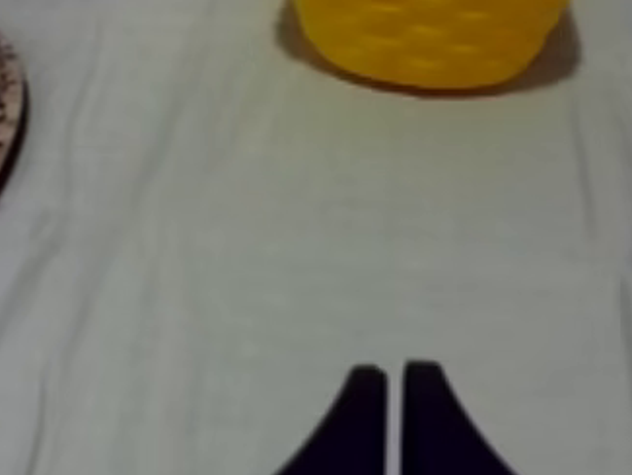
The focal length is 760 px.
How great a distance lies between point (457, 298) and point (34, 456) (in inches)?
7.46

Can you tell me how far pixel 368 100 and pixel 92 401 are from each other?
0.727ft

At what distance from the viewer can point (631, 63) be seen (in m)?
0.445

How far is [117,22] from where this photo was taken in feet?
1.530

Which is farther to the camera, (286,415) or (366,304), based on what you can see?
(366,304)

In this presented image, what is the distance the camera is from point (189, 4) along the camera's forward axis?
1.576 ft

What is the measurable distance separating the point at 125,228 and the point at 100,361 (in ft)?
0.238

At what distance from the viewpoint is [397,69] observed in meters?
0.403

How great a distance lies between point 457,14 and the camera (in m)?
0.367

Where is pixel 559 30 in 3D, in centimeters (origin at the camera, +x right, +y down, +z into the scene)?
(15.7, -13.8, 46.8)

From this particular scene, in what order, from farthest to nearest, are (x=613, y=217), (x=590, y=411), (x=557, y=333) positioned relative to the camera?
(x=613, y=217), (x=557, y=333), (x=590, y=411)

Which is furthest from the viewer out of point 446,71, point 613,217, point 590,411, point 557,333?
point 446,71

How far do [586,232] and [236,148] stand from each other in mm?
180

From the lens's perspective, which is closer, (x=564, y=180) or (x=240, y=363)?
(x=240, y=363)

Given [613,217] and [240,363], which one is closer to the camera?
[240,363]

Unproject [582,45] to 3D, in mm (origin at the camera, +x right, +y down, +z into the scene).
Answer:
(169, -125, 456)

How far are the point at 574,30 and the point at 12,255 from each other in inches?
14.54

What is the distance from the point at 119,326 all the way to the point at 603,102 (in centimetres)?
29.6

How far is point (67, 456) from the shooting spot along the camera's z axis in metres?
0.273

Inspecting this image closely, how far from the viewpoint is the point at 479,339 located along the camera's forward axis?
1.015 feet

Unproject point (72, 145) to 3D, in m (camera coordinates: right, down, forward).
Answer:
(-0.131, -0.049, 0.389)

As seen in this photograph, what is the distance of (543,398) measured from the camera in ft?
0.950

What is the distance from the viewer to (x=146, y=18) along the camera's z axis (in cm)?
47.0
